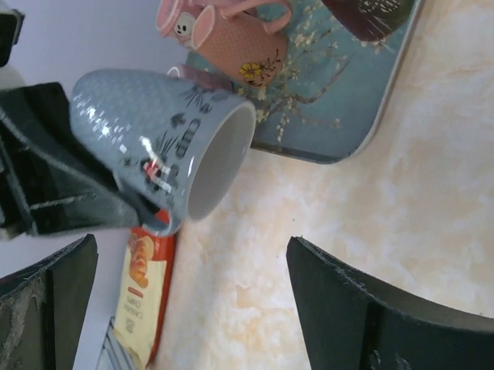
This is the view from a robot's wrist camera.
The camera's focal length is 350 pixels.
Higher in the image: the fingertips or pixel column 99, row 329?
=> the fingertips
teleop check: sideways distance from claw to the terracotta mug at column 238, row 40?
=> right 0.048 meters
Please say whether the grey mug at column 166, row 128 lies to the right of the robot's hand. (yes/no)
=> no
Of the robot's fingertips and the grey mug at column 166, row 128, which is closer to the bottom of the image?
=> the robot's fingertips
